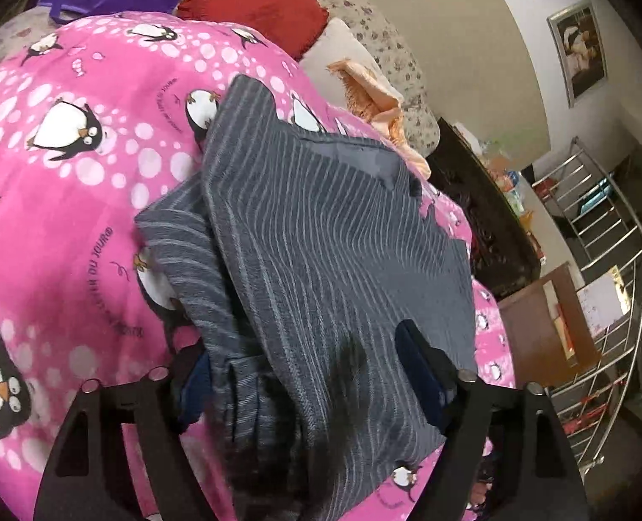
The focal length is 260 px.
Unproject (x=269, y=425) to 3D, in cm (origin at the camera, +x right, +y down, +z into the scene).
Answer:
(-2.3, 7.5, 10.0)

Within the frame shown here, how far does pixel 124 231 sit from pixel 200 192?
0.148 ft

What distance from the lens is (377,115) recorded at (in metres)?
0.659

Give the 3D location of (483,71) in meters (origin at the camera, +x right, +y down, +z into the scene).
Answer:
(0.907, -1.034, 0.937)

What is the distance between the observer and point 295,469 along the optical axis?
0.312 ft

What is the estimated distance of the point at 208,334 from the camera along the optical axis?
3.92 inches

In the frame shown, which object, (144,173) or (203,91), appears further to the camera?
(203,91)

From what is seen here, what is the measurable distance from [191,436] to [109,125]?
0.177 m

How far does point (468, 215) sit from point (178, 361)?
4.080ft

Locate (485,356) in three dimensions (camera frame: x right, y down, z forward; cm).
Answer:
(37.9, 22.0, 48.6)

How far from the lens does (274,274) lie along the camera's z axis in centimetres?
11.8

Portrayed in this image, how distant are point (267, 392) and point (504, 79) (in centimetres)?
180.9

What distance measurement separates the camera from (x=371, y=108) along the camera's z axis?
0.661 metres

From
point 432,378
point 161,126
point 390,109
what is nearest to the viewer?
point 432,378

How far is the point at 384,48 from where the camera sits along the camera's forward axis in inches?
26.96

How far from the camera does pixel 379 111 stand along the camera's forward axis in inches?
25.80

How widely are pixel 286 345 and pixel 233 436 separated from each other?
5.2cm

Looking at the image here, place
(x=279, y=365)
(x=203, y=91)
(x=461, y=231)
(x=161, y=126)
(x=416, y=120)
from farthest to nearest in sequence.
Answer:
(x=416, y=120), (x=461, y=231), (x=203, y=91), (x=161, y=126), (x=279, y=365)

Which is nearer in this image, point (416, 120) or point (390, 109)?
point (390, 109)

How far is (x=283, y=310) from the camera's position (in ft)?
0.369

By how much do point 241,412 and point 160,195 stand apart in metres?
0.120

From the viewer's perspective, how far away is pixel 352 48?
1.934 feet
